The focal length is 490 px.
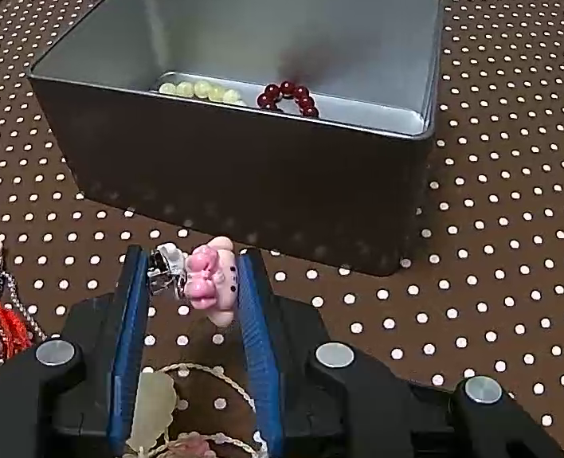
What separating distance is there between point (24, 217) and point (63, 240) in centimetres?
2.6

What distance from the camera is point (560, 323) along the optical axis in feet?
0.527

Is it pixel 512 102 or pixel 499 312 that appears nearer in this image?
pixel 499 312

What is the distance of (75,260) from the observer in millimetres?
185

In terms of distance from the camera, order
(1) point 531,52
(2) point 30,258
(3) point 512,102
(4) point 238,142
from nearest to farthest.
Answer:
(4) point 238,142 → (2) point 30,258 → (3) point 512,102 → (1) point 531,52

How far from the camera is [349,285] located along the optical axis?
0.177m

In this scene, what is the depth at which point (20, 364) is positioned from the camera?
0.071 meters

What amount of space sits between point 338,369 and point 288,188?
83mm

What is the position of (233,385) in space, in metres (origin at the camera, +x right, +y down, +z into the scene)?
(-0.014, 0.051, 0.154)

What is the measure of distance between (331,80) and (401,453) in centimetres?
19.2

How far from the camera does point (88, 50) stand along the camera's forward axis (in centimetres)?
18.4

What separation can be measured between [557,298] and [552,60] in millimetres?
161

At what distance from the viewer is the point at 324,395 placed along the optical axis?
0.079m

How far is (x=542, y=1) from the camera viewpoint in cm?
29.4

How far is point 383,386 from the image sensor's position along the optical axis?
7.7cm

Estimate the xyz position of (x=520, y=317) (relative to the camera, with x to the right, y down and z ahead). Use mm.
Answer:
(88, 35, 164)

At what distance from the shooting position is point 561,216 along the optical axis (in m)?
0.188

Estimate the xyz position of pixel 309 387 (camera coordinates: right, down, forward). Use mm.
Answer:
(5, 27, 81)

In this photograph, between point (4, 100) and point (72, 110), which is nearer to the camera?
point (72, 110)

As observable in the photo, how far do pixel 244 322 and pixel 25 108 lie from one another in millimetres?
212

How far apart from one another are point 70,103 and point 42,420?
12.6cm

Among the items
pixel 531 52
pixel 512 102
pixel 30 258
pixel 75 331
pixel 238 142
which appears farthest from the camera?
pixel 531 52

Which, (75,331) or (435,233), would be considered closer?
(75,331)
